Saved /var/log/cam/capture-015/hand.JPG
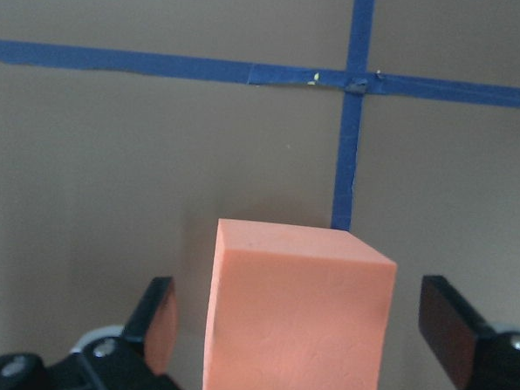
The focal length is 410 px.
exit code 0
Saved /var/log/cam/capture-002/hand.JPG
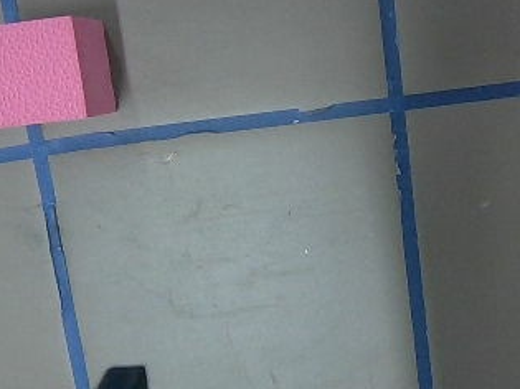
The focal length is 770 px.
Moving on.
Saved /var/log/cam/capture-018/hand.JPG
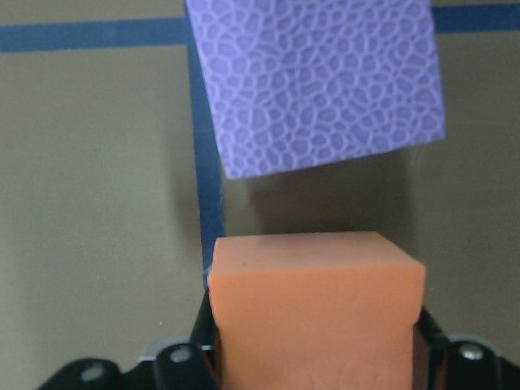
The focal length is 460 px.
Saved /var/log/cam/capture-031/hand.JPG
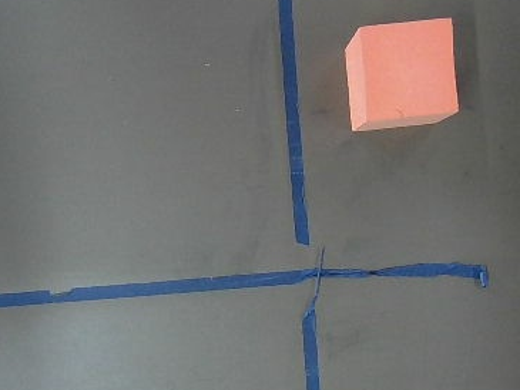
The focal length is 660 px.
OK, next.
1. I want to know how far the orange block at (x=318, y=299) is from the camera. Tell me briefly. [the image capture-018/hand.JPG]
Somewhere near 127 mm.
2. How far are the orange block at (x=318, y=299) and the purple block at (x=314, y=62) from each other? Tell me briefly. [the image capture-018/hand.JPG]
Somewhere around 63 mm.
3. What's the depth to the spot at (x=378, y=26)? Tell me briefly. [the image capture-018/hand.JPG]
I'd say 112 mm.
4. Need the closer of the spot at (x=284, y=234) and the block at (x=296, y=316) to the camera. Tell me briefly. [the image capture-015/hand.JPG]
Should be the block at (x=296, y=316).
